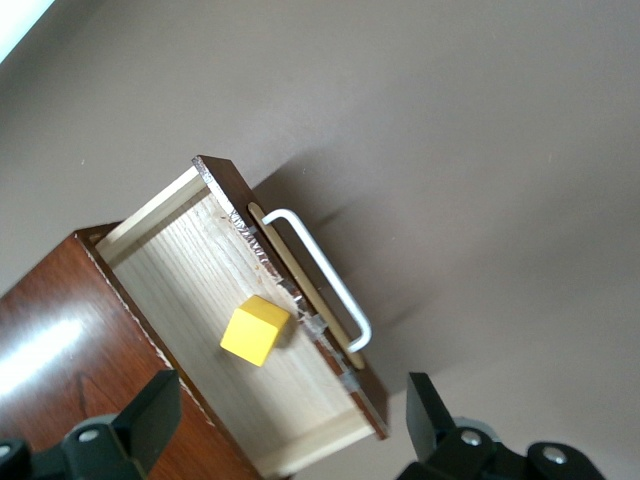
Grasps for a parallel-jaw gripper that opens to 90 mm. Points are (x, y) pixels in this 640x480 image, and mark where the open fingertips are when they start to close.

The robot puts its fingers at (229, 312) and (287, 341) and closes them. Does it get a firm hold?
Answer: Yes

